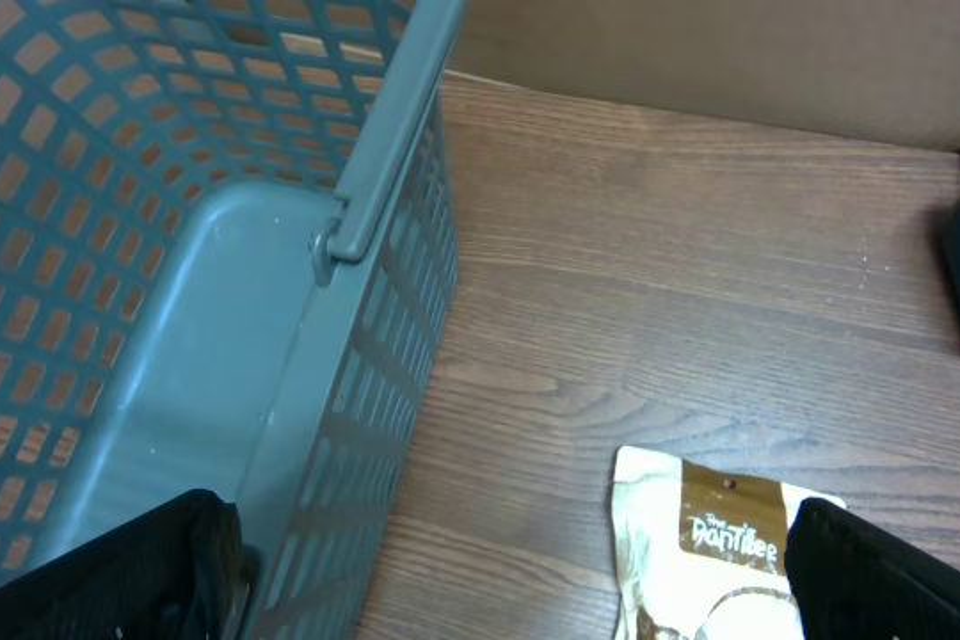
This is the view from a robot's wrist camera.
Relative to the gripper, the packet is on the right.
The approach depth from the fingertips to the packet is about 20.5 centimetres.
